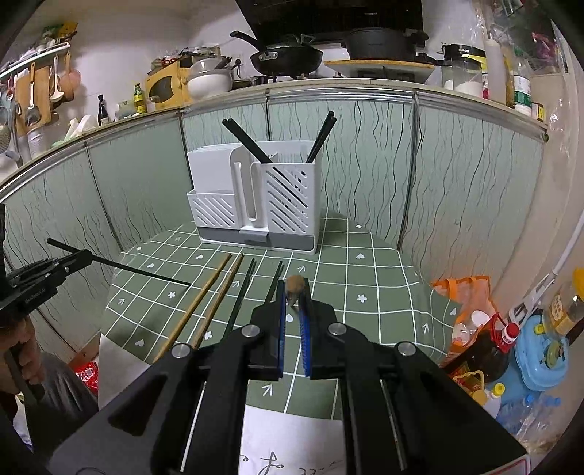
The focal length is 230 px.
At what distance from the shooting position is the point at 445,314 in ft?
0.936

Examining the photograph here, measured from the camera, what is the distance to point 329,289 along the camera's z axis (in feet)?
1.051

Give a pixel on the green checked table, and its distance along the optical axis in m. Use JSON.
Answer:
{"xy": [365, 278], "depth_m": 0.334}

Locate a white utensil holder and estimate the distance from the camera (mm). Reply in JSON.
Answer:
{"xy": [255, 197], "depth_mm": 363}

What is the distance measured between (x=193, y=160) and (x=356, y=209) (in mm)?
500

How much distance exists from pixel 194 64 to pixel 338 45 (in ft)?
2.378

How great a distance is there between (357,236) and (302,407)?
32.9cm

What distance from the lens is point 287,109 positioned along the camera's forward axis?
0.615 meters

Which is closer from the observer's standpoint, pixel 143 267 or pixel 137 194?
pixel 143 267

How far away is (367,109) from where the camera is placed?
513 millimetres

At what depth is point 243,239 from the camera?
413 mm

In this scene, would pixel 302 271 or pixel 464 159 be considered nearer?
pixel 302 271

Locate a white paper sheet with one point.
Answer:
(292,438)

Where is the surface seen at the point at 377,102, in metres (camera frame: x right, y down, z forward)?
(0.234, -0.346, 0.489)

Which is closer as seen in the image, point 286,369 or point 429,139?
point 286,369

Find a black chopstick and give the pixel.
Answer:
[138, 272]

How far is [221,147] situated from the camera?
37.4 cm

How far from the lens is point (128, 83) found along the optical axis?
2.867 feet

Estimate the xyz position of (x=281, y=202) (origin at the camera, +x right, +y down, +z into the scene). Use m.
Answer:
(-0.013, -0.048, 0.353)

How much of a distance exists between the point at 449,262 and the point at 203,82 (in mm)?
1088

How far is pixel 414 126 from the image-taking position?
46.9cm
